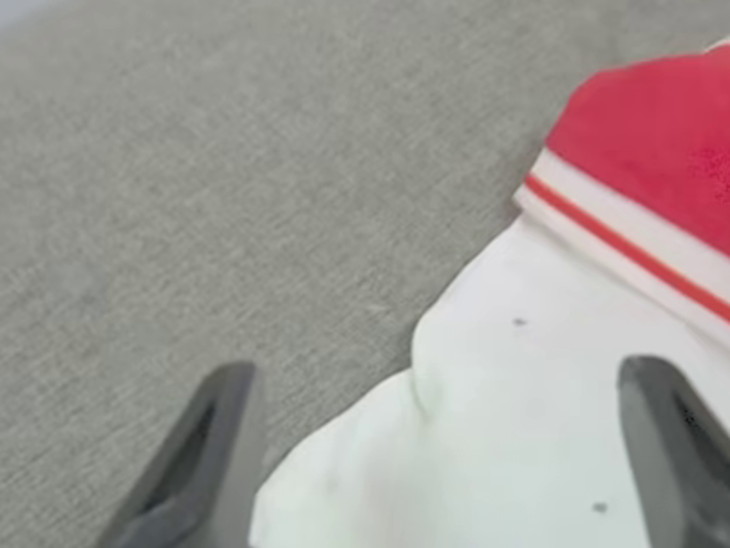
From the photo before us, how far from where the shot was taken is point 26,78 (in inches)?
11.73

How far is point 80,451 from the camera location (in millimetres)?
217

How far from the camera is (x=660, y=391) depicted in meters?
0.093

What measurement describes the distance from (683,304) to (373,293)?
3.00 inches

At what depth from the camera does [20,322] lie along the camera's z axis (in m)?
0.241

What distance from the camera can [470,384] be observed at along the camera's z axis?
201mm

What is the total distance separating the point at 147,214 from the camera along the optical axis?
10.02 inches

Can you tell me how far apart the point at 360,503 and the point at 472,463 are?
1.01 inches

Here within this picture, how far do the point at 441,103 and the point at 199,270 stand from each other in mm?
85

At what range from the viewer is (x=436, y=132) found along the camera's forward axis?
255 mm

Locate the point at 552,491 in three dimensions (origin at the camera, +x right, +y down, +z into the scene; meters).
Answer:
(0.040, 0.046, 0.186)

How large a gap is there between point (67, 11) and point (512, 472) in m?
0.227

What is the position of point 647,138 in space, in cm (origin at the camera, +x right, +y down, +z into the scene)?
(6.9, -3.3, 21.3)

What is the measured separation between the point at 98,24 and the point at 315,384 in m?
0.165

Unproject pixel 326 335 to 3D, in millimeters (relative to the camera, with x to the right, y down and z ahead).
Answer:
(-9, 15, 222)

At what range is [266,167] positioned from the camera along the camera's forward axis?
0.258 m

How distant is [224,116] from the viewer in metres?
0.273

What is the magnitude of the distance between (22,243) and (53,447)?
0.067m

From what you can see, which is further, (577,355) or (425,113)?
(425,113)
